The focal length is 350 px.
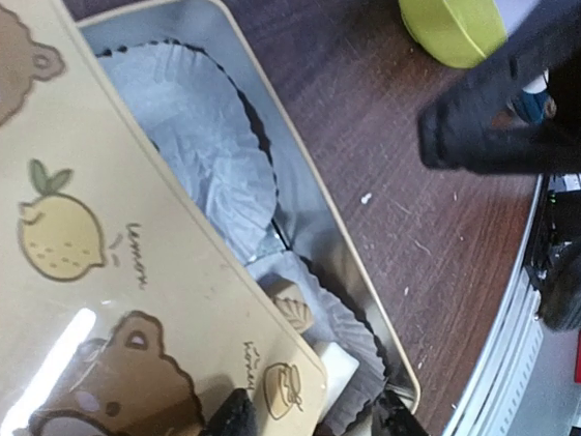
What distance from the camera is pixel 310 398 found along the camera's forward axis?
0.119 metres

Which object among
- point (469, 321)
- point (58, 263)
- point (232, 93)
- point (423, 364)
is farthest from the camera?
point (469, 321)

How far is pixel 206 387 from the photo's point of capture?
0.287 feet

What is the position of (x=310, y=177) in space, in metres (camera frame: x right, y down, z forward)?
(0.007, -0.014, 0.119)

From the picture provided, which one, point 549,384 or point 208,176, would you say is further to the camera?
point 549,384

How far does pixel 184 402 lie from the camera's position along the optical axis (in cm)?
8.1

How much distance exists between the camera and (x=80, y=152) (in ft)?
0.229

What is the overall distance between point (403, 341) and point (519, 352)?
197mm

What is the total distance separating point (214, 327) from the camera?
0.093 meters

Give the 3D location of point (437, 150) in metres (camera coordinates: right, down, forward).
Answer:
(0.033, -0.015, 0.074)

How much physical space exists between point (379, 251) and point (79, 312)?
0.540 feet

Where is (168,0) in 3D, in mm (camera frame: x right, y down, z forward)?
(-40, -70, 93)

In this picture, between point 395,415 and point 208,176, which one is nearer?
point 395,415

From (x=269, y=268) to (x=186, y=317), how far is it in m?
0.068

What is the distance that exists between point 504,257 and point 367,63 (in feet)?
0.716

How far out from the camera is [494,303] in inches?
10.56

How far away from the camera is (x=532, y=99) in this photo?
276mm

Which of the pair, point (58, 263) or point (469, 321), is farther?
point (469, 321)

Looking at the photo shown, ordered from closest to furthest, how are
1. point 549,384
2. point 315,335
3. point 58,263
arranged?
1. point 58,263
2. point 315,335
3. point 549,384

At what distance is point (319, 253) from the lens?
141 mm

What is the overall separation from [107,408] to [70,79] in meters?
0.077

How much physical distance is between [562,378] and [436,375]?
0.377 metres

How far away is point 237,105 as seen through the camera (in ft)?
0.422
